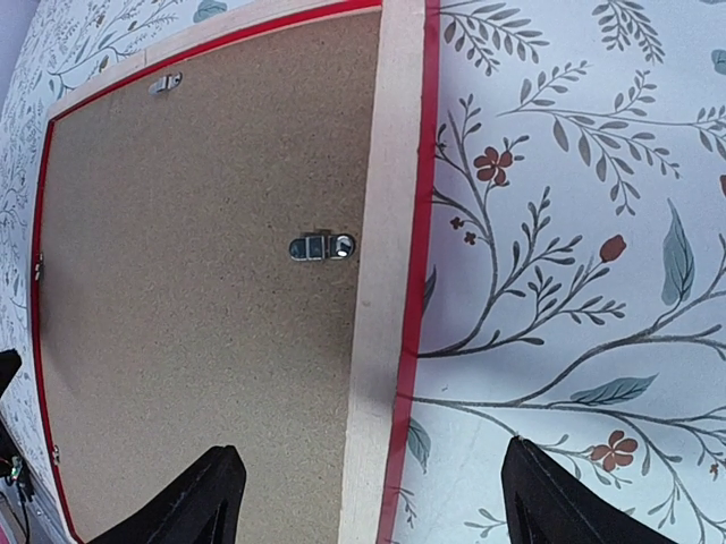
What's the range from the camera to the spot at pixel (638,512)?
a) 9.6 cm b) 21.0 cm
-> a
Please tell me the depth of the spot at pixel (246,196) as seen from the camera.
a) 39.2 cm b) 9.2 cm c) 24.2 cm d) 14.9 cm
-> d
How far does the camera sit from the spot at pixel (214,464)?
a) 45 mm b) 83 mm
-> b
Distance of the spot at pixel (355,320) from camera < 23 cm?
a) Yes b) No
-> a
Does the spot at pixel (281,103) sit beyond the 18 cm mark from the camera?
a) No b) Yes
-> a
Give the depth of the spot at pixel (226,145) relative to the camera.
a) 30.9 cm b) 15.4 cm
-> b
